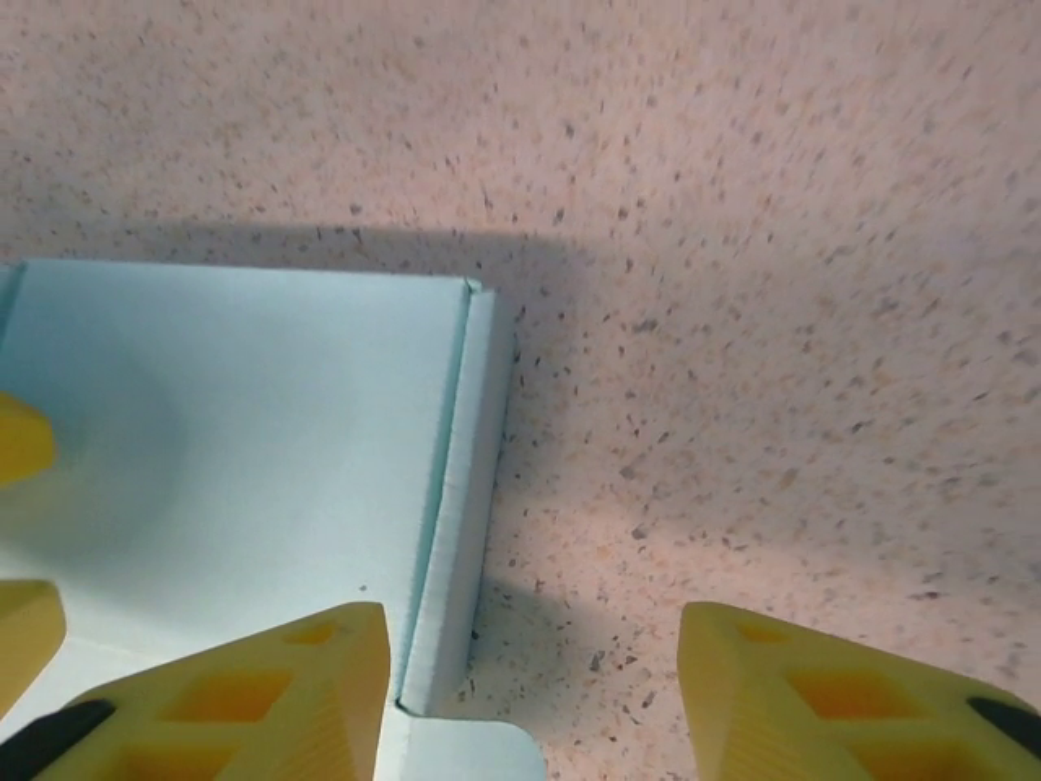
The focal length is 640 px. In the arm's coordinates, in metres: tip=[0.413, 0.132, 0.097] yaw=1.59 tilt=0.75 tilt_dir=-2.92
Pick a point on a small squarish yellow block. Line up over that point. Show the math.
Small squarish yellow block: pixel (26, 438)
Where the gripper would land: (588, 605)
Error right in the picture ≈ -0.132 m
Error up in the picture ≈ 0.041 m
Picture right, in the arm's axes = (cos(yaw), sin(yaw)) = (cos(1.59), sin(1.59)) = (-0.019, 1.000)
Picture up, in the arm's axes = (-sin(yaw), cos(yaw)) = (-1.000, -0.019)
Move = error right × picture right + error up × picture up = -0.132 × (-0.019, 1.000) + 0.041 × (-1.000, -0.019) = (-0.038, -0.133) m
Target = tip + move = (0.413, 0.132) + (-0.038, -0.133) = (0.375, -0.001) m
Distance to move = √((-0.038)² + (-0.133)²) = 0.138 m
Lined up already (within 0.02 m)? 0.138 ≥ 0.02, so no
